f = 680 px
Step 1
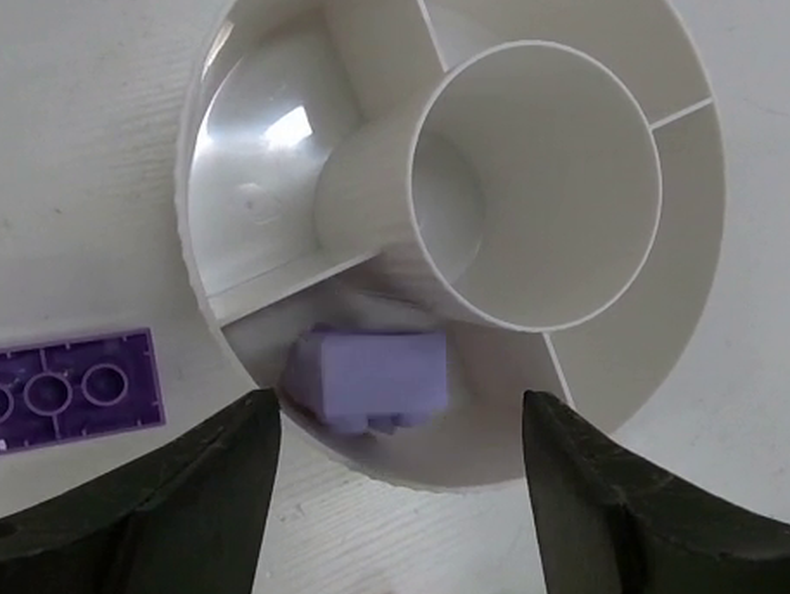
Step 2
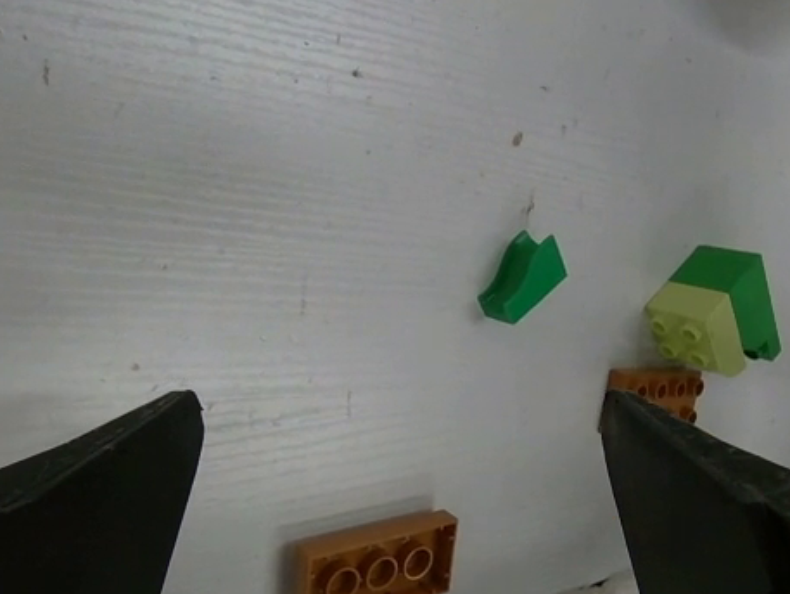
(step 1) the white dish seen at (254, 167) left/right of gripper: left
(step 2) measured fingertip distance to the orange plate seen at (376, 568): 4.7 inches
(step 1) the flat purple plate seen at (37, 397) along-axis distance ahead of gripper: 1.2 inches
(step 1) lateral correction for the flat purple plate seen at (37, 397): left
